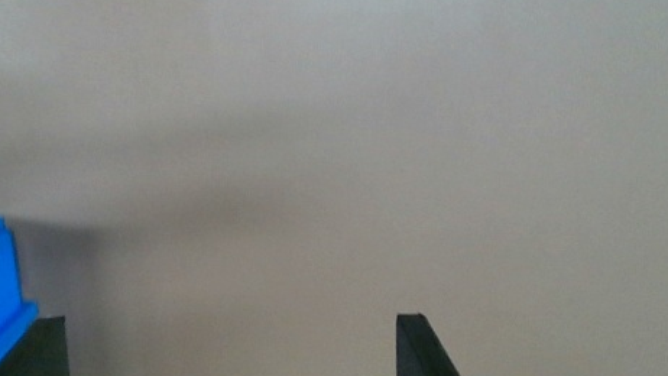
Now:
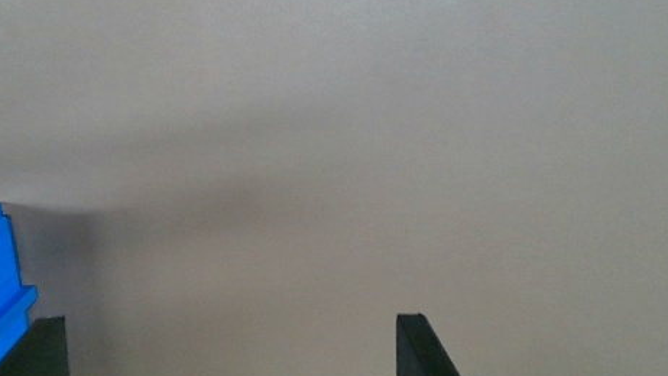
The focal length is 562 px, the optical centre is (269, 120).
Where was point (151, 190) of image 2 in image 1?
[156, 207]
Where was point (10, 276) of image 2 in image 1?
[11, 292]
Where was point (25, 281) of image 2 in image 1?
[26, 297]
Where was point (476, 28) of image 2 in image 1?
[488, 50]
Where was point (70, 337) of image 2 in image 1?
[70, 355]
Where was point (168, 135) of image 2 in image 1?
[175, 152]
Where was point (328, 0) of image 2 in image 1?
[340, 20]
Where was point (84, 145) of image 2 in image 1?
[90, 160]
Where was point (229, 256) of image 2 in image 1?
[234, 276]
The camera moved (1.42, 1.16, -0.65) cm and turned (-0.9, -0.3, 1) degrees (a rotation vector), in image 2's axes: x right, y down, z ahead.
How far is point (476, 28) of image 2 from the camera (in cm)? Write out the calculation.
Same point in image 1: (488, 50)
Lens distortion: small
Without the rotation = (488, 50) rotated by (0.9, 0.3, -1) degrees = (491, 37)
Disparity in x = 491 - 476 = 15 px
Pixels from centre = 491 - 269 = 222 px
Depth = (focal length · move right - pixels from centre · move ahead) / disparity = (562 · 1.42 - 222 · (-0.65)) / 15 = (798.04 - (-144.3)) / 15 = 942.34 / 15 = 62.8 cm
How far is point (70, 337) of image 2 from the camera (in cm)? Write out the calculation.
Same point in image 1: (70, 355)
Lens distortion: small
Without the rotation = (70, 355) rotated by (0.9, 0.3, -1) degrees = (79, 348)
Disparity in y = 348 - 337 = 11 px
Pixels from centre = 348 - 120 = 228 px
Depth = (focal length · move down - pixels from centre · move ahead) / disparity = (562 · 1.16 - 228 · (-0.65)) / 11 = (651.92 - (-148.2)) / 11 = 800.12 / 11 = 72.7 cm
